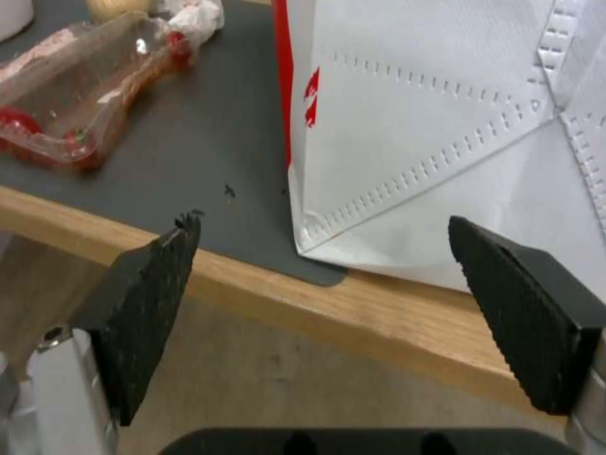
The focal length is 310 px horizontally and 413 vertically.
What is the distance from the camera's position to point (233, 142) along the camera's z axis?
27.7 cm

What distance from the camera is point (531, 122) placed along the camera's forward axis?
12.7 cm

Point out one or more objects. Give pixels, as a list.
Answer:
- crumpled tissue (192, 13)

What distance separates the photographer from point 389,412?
90.5 centimetres

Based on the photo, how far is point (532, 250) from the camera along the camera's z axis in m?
0.09

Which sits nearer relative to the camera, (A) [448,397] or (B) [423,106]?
(B) [423,106]

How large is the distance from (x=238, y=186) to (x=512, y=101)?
0.18m

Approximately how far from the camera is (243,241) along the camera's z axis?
0.21 metres

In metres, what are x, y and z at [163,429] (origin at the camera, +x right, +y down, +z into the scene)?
(-0.384, 0.416, 0.842)

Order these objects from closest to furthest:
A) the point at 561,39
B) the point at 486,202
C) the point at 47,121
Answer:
the point at 561,39
the point at 486,202
the point at 47,121

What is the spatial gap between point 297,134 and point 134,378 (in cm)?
12.8

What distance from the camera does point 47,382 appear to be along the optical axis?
65 millimetres

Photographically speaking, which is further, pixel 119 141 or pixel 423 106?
pixel 119 141

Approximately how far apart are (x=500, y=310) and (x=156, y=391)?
1000 millimetres

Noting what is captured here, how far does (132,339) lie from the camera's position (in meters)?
0.08

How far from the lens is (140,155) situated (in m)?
0.26

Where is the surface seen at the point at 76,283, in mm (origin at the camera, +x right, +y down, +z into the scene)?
(-799, 147, 1076)

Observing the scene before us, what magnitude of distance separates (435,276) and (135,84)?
0.915ft
